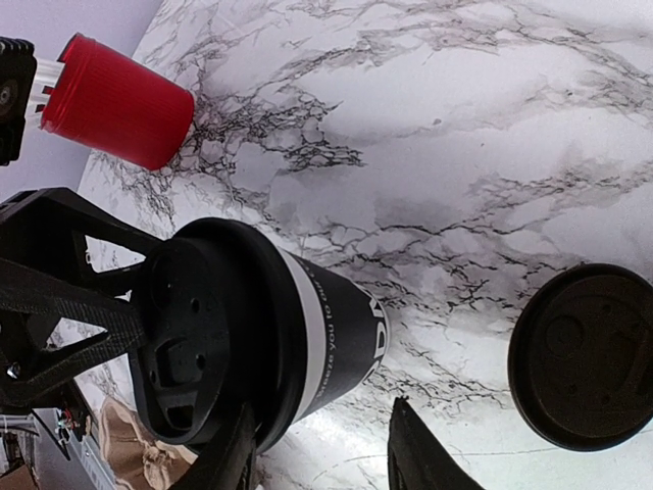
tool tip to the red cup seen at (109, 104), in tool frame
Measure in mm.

Left 197 millimeters, up 83 millimeters, forward 244 millimeters

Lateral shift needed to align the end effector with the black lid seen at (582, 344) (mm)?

Right 113 millimeters

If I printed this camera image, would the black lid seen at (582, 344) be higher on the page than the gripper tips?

Yes

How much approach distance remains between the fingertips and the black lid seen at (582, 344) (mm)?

25 millimeters

